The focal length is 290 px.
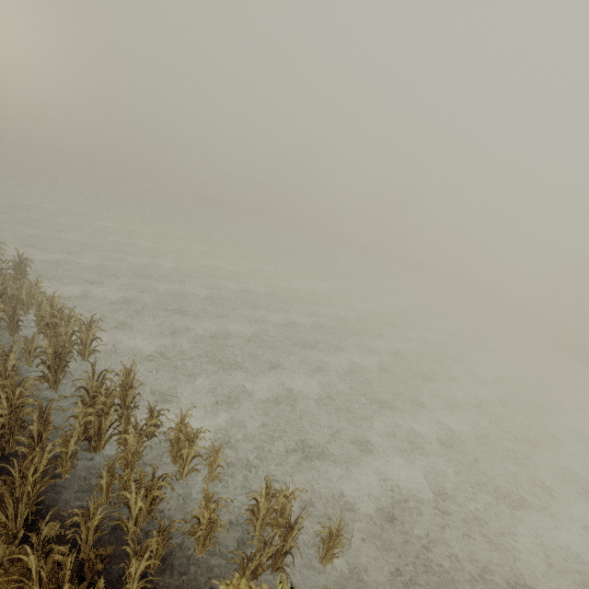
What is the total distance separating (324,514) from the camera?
25.8ft

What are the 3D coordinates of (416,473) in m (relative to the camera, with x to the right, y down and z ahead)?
(4.18, 6.13, 10.09)

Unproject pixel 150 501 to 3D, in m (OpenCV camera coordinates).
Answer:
(-2.88, 4.14, 5.90)

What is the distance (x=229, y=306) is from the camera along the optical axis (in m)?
18.4

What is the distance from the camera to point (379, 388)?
14414 millimetres

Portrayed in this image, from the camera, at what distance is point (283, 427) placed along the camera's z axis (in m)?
10.4

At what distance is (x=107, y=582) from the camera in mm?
5426

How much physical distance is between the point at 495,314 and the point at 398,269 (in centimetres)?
1838

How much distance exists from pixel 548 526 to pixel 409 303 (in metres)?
24.6

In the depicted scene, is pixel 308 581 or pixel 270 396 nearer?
pixel 308 581

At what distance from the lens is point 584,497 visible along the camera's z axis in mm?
11367

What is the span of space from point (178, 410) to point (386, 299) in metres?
26.1

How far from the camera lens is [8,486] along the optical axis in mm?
6234

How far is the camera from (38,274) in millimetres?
15547

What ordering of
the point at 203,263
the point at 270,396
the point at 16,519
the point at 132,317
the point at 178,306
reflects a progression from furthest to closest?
the point at 203,263 → the point at 178,306 → the point at 132,317 → the point at 270,396 → the point at 16,519

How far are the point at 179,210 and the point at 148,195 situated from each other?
410 inches

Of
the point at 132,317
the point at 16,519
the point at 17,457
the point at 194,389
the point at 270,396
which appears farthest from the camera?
the point at 132,317

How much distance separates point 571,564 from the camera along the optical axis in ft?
28.0

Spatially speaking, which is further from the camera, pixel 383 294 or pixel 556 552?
pixel 383 294

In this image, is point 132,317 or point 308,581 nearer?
point 308,581

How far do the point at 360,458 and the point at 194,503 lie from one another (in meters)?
5.47
